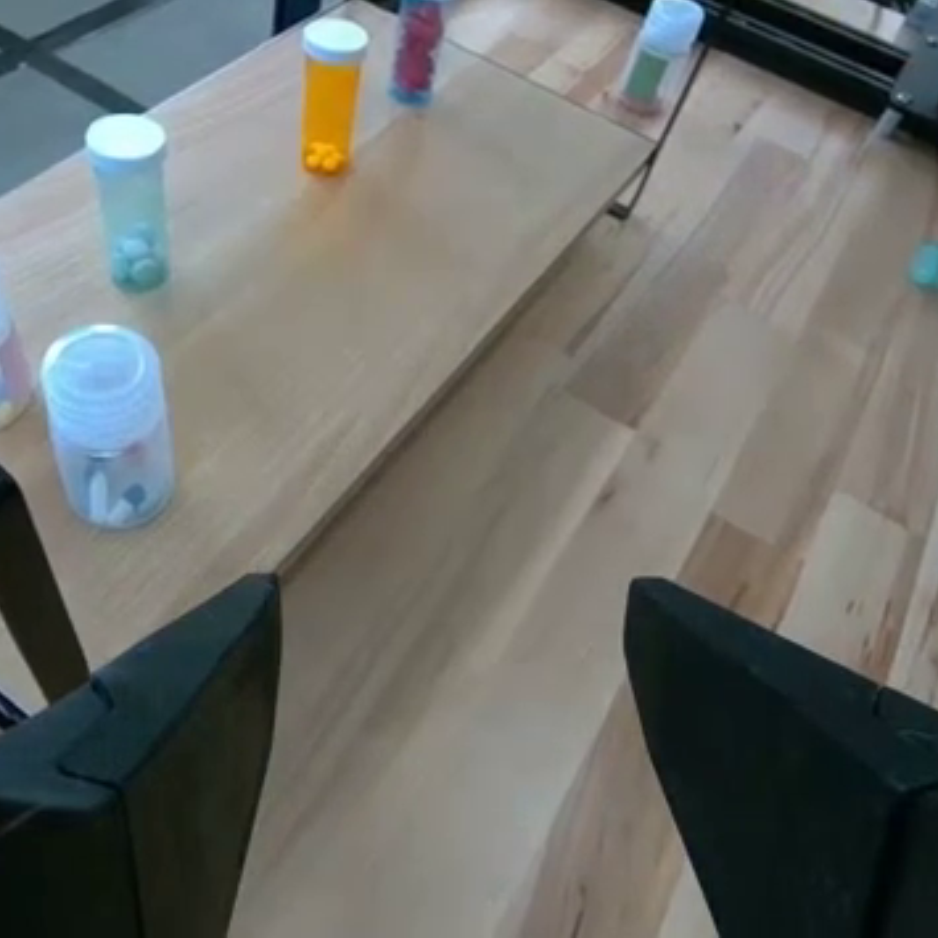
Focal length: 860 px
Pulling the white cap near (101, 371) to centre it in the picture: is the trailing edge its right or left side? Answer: left
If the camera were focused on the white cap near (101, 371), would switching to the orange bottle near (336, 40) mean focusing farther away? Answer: yes
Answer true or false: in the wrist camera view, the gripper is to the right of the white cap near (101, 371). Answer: true
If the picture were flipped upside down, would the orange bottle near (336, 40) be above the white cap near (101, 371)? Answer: no
